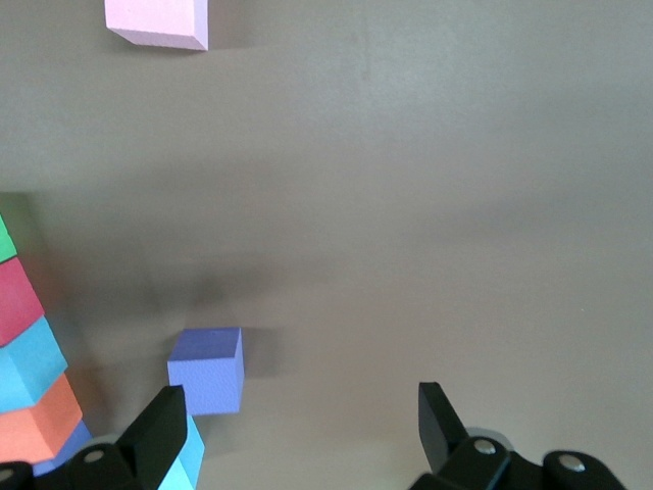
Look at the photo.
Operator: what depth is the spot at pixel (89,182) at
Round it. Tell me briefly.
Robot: From the lens, the spot at pixel (89,182) is about 36 cm away.
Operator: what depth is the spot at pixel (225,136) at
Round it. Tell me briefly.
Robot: From the lens, the spot at pixel (225,136) is about 36 cm away.
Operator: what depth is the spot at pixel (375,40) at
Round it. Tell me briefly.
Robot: From the lens, the spot at pixel (375,40) is about 35 cm away.
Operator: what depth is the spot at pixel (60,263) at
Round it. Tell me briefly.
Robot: From the lens, the spot at pixel (60,263) is about 37 cm away.
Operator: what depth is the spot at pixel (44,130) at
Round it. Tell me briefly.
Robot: From the lens, the spot at pixel (44,130) is about 34 cm away.
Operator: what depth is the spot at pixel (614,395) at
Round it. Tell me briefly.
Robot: From the lens, the spot at pixel (614,395) is about 50 cm away.
